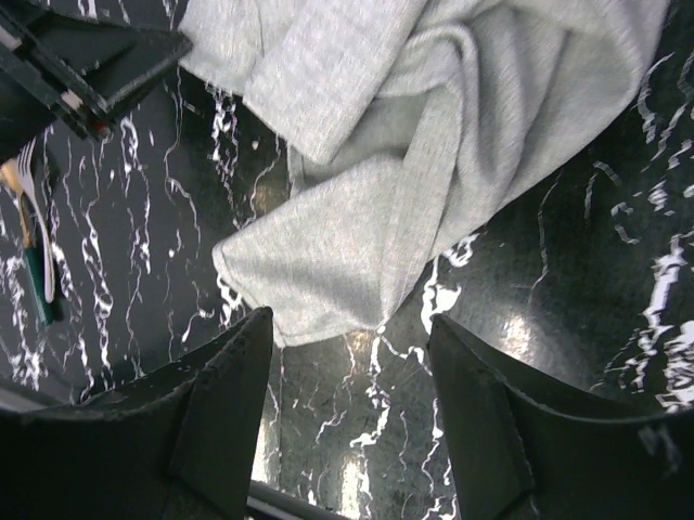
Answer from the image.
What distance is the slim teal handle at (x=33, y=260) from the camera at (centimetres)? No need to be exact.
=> That's 43 centimetres.
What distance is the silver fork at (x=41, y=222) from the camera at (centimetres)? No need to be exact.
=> That's 42 centimetres.
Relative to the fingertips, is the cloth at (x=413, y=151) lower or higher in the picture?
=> The cloth at (x=413, y=151) is higher in the picture.
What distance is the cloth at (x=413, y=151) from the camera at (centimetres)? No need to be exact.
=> That's 23 centimetres.
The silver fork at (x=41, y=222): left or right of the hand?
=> left
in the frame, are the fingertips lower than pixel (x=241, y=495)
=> No.
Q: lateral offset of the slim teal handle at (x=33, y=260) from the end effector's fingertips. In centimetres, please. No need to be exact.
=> Should be 33 centimetres left.
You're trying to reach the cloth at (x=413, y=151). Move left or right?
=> Right!
